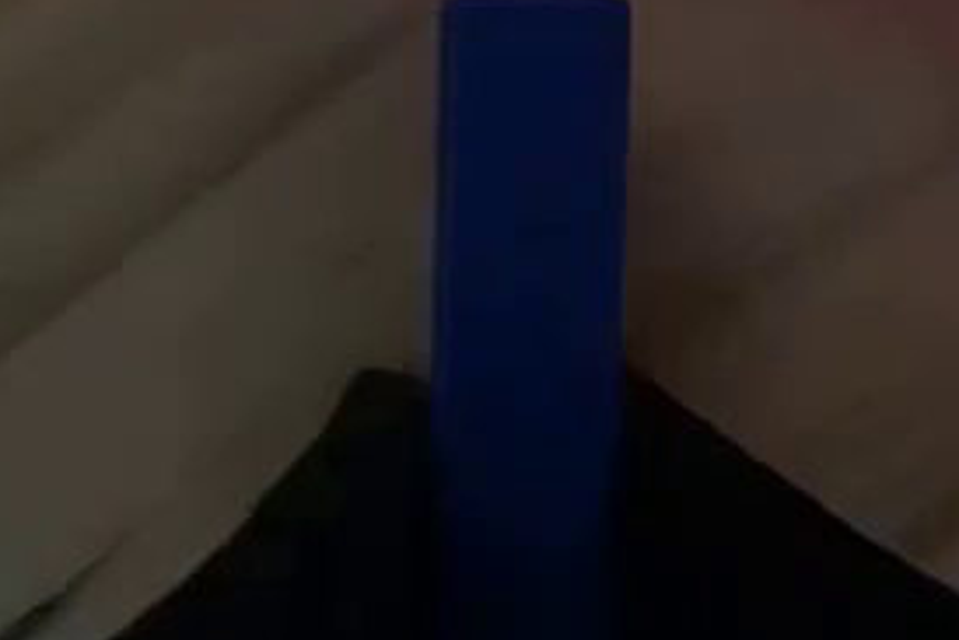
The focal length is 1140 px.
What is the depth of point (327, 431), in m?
0.095
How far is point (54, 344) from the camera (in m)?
0.100
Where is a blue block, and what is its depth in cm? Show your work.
Position in the image: (533, 400)
Opposite edges: (432, 420), (621, 424)
Span in the image = √((621 - 432)² + (424 - 420)²) = 189 px
True span ≈ 1.3 cm
Distance = focal length · true span / span in the image = 1140 · 1.3 / 189 = 7.8 cm
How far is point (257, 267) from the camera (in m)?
0.100
